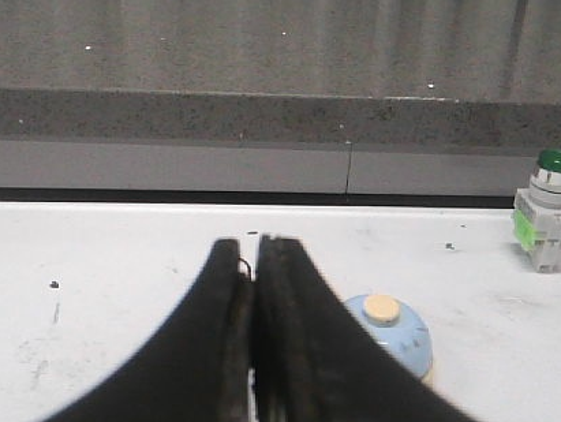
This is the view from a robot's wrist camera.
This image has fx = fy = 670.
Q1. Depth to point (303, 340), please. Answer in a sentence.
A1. The z-distance from the camera to point (303, 340) is 8.3cm.

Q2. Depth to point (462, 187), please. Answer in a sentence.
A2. The z-distance from the camera to point (462, 187) is 56.3cm.

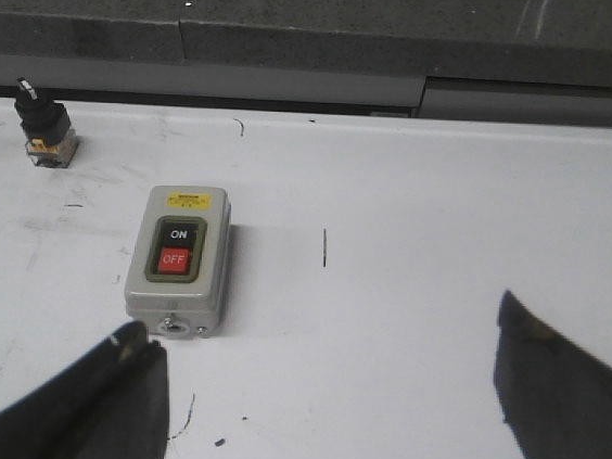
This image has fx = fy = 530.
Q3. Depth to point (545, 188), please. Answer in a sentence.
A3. The z-distance from the camera to point (545, 188) is 47.7cm.

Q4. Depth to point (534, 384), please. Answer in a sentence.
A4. The z-distance from the camera to point (534, 384) is 9.6cm.

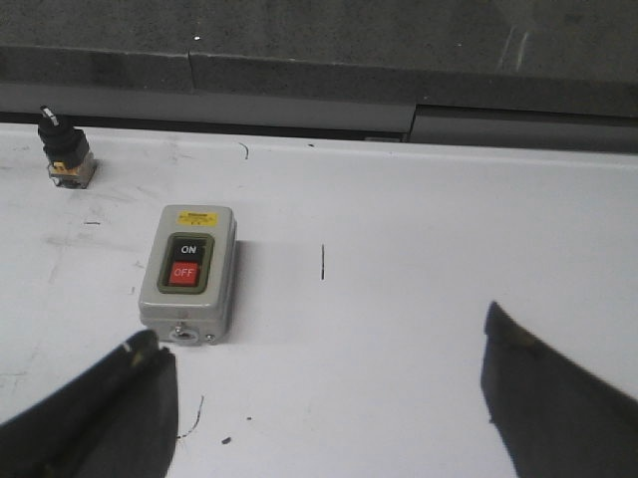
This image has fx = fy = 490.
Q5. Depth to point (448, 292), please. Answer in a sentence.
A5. The z-distance from the camera to point (448, 292) is 41.2cm.

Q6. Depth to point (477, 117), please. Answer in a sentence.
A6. The z-distance from the camera to point (477, 117) is 51.4cm.

